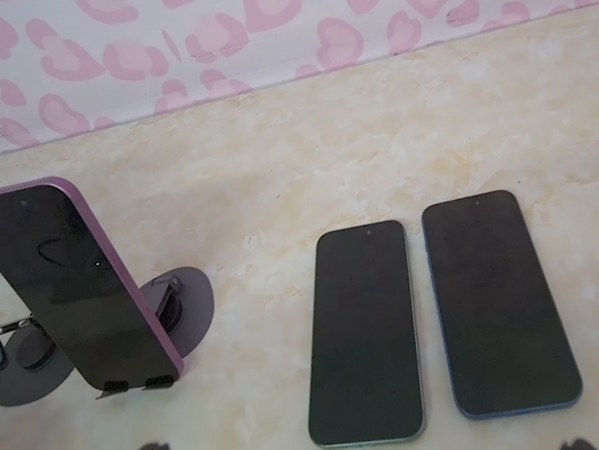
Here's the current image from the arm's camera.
As seen in the photo, which lies farther from the camera: the surface at column 87, row 241 or the surface at column 242, row 112?

the surface at column 242, row 112

Need depth of the phone screens at column 74, row 290 from the camera. Report lengths in centimetres.

~27.4 centimetres

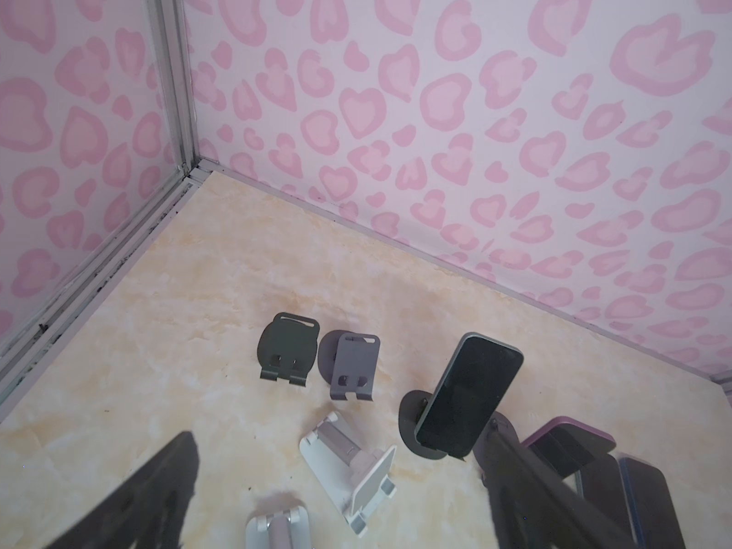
As seen in the photo, which lies farther from the camera: the taller phone at column 469, row 392 or the surface at column 400, row 172?

the surface at column 400, row 172

Need depth of the surface at column 200, row 268 from the camera. Report lengths in centimetres.

~44.9 centimetres

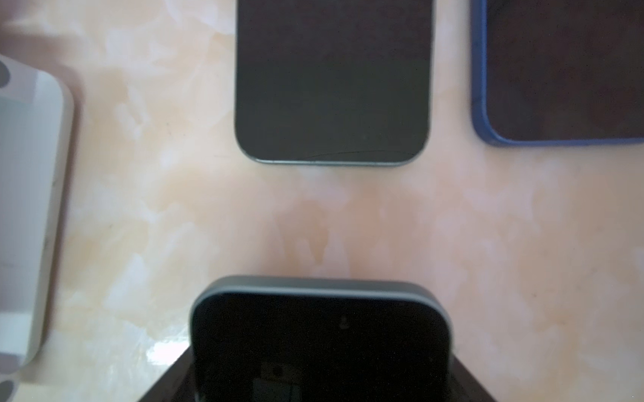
Need depth of the surface at column 532, row 34 from the camera. Report lengths in centimetres.

~8.8 centimetres

